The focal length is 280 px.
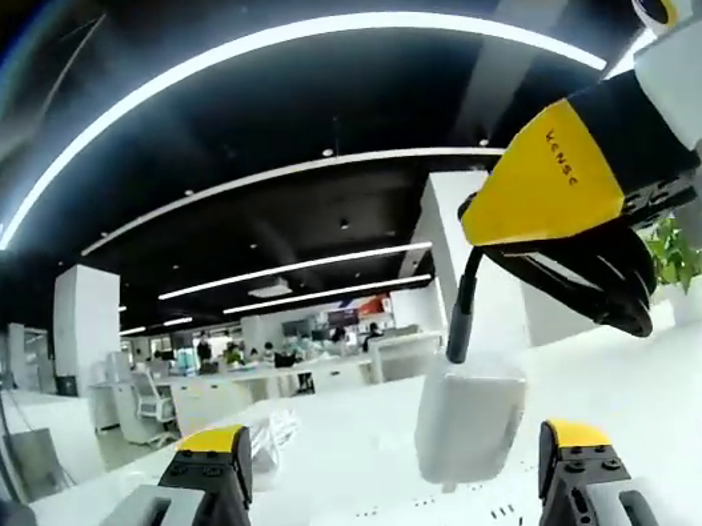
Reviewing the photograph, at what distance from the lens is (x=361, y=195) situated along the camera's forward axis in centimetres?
340.2

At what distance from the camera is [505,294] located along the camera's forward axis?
248.3 centimetres

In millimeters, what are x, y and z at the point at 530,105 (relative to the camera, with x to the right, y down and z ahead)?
(1603, -1577, 1969)

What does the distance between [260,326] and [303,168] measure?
11.511ft

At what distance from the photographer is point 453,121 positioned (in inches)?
90.38

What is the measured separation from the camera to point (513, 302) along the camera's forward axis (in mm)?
2454

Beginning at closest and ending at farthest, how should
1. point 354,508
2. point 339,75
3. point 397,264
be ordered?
point 354,508 → point 339,75 → point 397,264

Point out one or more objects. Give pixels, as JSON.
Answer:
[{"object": "white charger", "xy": [472, 421]}]

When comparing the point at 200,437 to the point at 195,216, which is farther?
the point at 195,216

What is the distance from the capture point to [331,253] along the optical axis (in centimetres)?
493.1

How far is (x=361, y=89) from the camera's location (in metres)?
1.941

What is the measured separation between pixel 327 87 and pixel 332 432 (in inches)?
87.22

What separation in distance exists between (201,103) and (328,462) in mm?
2441

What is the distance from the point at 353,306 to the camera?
520.2 cm

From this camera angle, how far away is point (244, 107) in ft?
6.305

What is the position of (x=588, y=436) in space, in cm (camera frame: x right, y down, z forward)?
(9.0, 6.4, 6.3)

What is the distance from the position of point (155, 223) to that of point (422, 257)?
4552 mm
